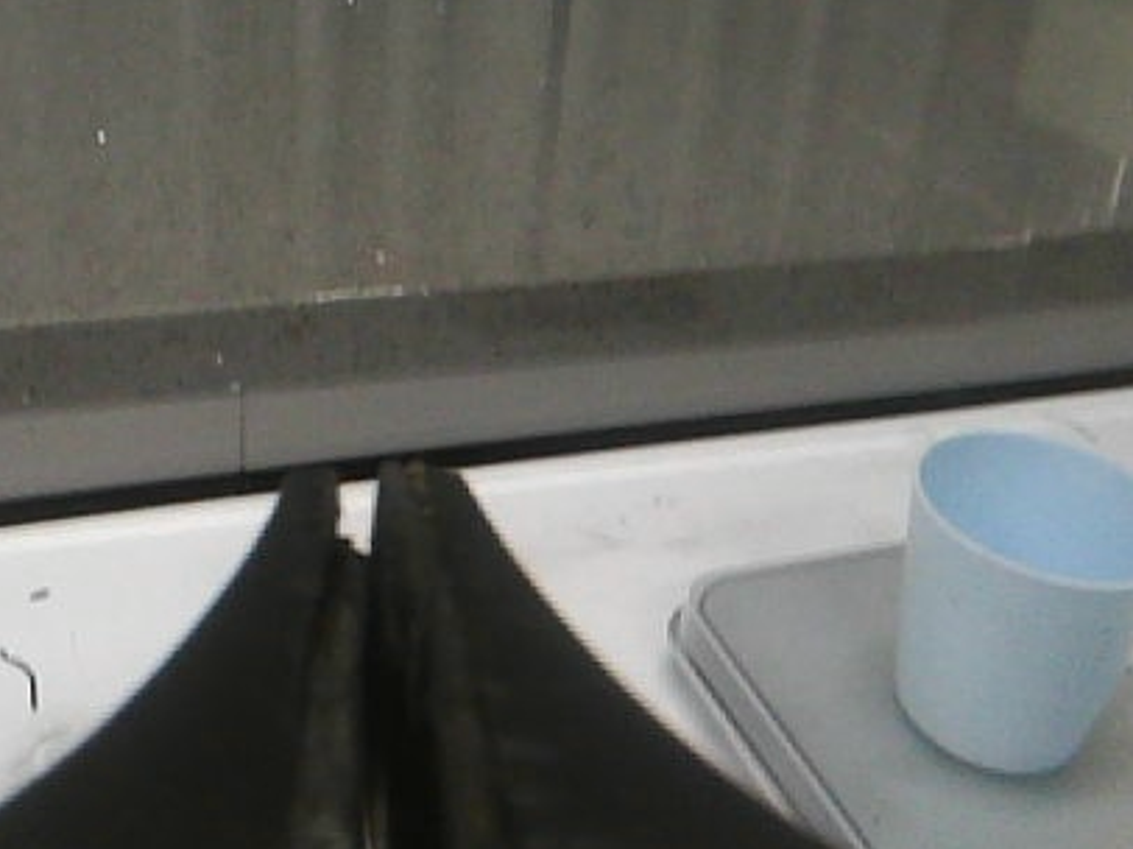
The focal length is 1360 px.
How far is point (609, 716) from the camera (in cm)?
8.0
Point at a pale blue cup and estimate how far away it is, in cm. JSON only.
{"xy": [997, 666], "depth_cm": 40.3}
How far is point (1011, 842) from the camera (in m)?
0.404
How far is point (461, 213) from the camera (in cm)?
64.5
